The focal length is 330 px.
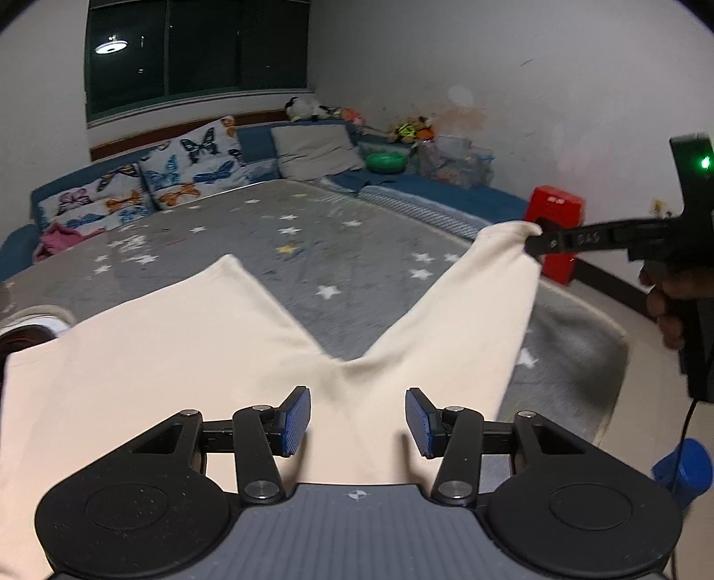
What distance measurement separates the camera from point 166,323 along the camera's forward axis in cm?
24.5

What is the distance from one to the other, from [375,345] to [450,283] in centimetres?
8.3

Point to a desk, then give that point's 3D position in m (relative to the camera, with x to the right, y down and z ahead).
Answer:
(277,250), at (-0.094, -0.073, 0.372)

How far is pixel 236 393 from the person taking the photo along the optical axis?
194mm

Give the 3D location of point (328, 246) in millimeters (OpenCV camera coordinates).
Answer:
(-36, -79, 382)

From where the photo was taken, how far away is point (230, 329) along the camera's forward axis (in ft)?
0.797

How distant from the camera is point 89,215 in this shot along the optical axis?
1.156 m

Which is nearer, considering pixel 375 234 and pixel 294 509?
pixel 294 509

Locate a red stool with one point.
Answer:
(569, 210)

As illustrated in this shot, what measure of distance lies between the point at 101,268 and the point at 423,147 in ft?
6.381

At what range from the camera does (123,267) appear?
0.341 m

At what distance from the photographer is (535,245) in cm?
23.9

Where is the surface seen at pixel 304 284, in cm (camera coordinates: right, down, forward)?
(-5.1, -2.7, 31.1)

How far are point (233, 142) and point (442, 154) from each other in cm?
124.2

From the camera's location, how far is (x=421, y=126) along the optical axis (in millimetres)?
1997

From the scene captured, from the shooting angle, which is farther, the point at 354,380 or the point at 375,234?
the point at 375,234

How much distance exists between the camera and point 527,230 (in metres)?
0.252

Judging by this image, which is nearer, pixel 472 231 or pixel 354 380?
pixel 354 380

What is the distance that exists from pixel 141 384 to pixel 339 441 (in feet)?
0.481
